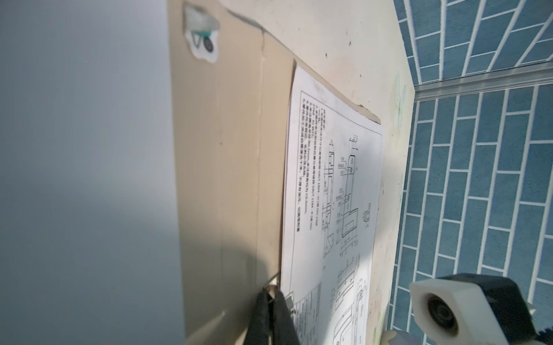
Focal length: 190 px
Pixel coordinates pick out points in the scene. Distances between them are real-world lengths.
[INFO] Euclidean distance the spot at pixel (329,202) to the spot at pixel (210,293): 3.9 in.
[INFO] measured distance the spot at pixel (269,61) to the spot at pixel (384,206): 13.8 in.
[INFO] the spot at pixel (269,61) camera depth: 3.4 in.
[INFO] the spot at pixel (329,202) depth: 5.6 in.
[INFO] 3D dist the spot at pixel (282,141) to the spot at pixel (371,130): 7.0 in.
